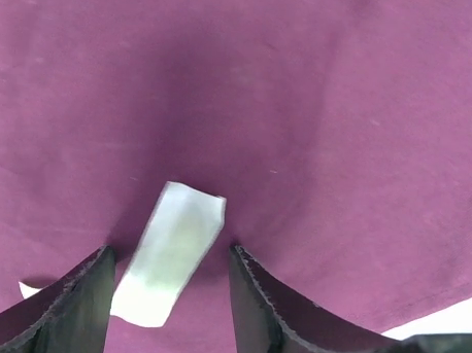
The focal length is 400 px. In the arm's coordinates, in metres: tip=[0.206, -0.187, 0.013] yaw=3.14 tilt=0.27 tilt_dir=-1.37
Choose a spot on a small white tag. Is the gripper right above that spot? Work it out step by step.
Small white tag: at (167, 252)
Spot straight below the gripper: (172, 250)
Offset right in the picture ≈ -0.001 m
Offset up in the picture ≈ 0.000 m
Picture right, in the arm's axes = (cos(yaw), sin(yaw)) = (cos(3.14), sin(3.14)) = (-1.000, 0.002)
Picture up, in the arm's axes = (-sin(yaw), cos(yaw)) = (-0.002, -1.000)
Move = offset right * picture right + offset up * picture up = -0.001 * (-1.000, 0.002) + 0.000 * (-0.002, -1.000) = (0.001, 0.000) m
New position = tip + move = (0.206, -0.187) + (0.001, 0.000) = (0.207, -0.187) m
Length of the move = sqrt(0.001^2 + 0.000^2) = 0.001 m
Lined up (within 0.02 m)? 0.001 < 0.02, so yes
